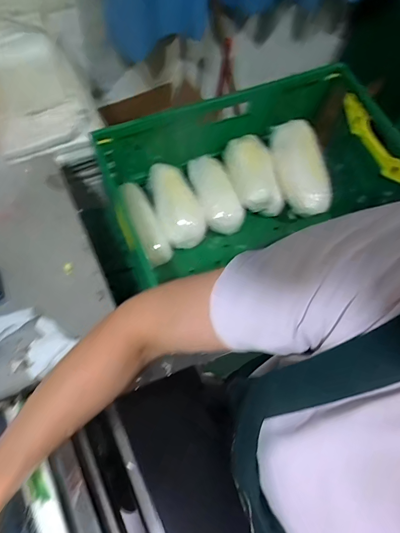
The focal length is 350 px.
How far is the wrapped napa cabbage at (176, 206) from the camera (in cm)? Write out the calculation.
Edges: (156, 163), (195, 246)
True size ~ 21.5 cm
Size in pixels = sqrt((195 - 156)**2 + (246 - 163)**2) = 92 px
Distance = focal length * true size / size in pixels = 350 * 21.5 / 92 = 81.8 cm
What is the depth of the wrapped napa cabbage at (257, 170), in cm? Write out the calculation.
Edges: (243, 136), (269, 216)
True size ~ 20.2 cm
Size in pixels = sqrt((269 - 243)**2 + (216 - 136)**2) = 84 px
Distance = focal length * true size / size in pixels = 350 * 20.2 / 84 = 84.2 cm
